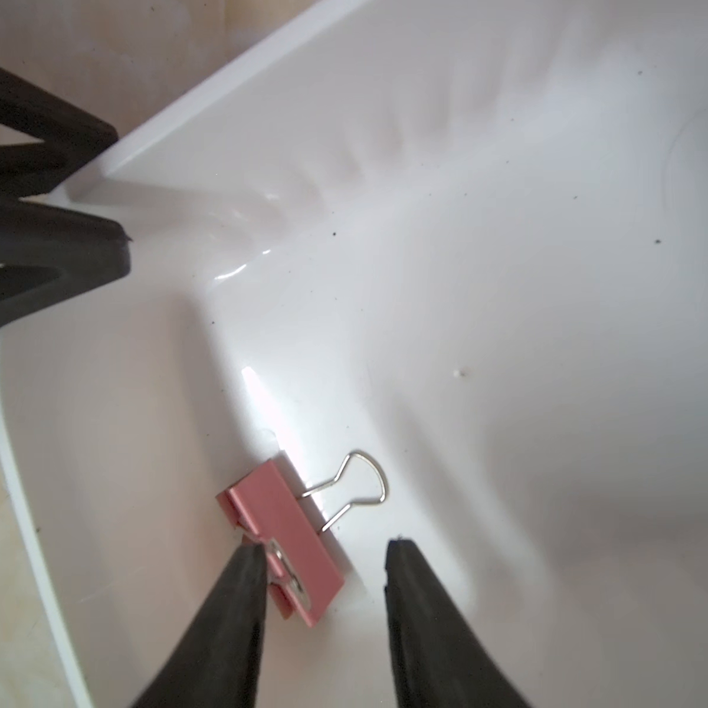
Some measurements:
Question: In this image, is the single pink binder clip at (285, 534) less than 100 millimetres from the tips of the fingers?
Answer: Yes

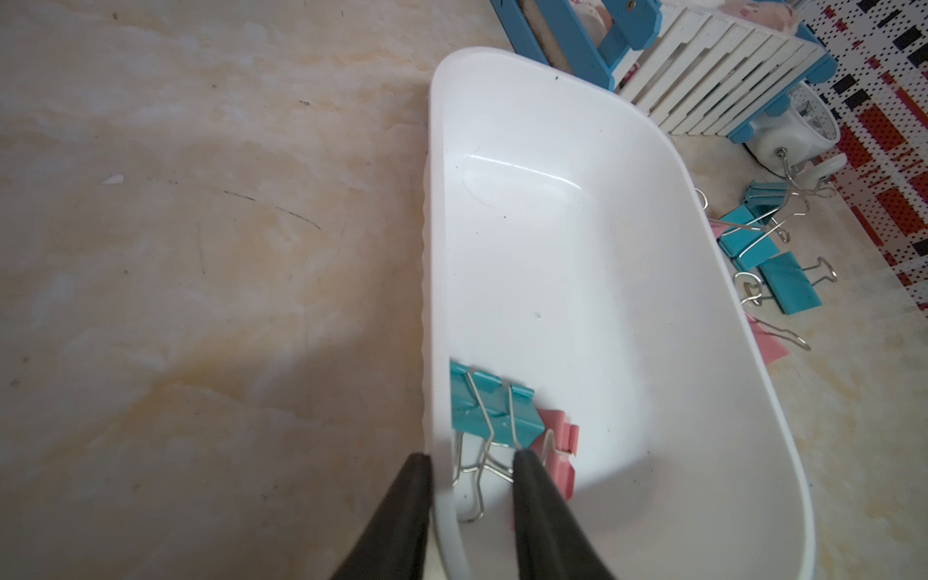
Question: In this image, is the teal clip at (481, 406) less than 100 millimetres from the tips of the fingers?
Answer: Yes

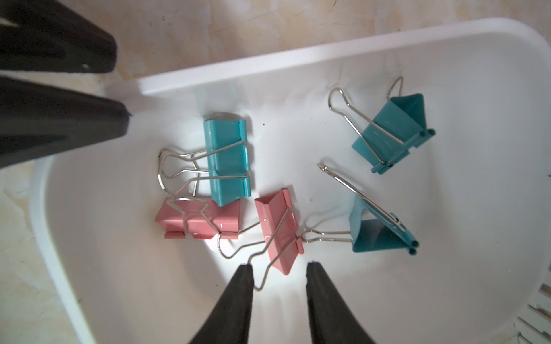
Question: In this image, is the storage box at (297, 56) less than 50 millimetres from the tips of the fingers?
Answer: No

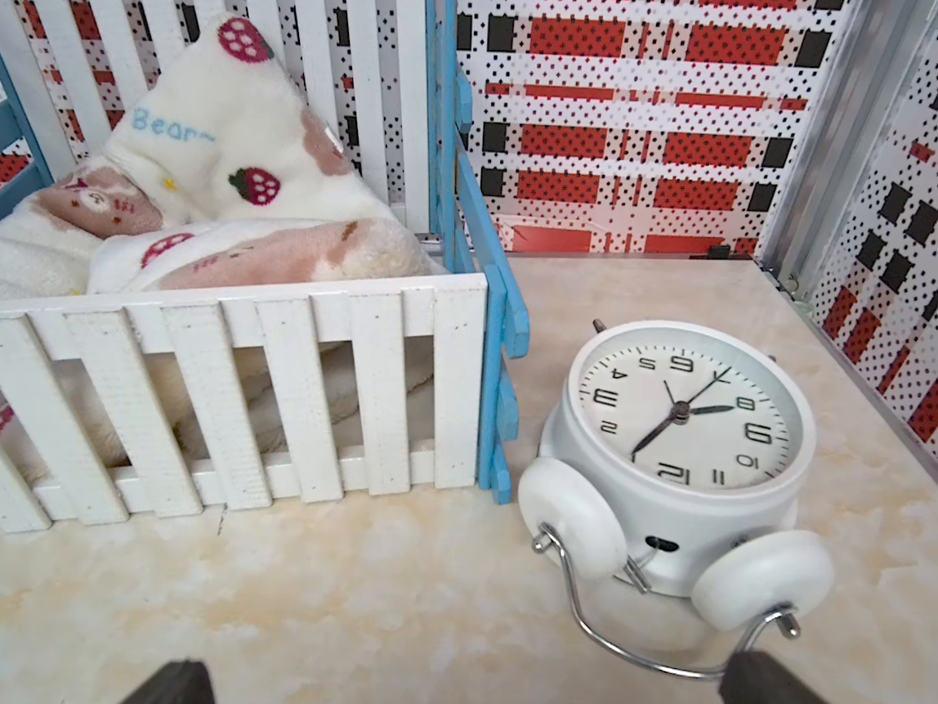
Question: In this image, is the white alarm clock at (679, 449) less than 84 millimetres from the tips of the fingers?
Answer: No

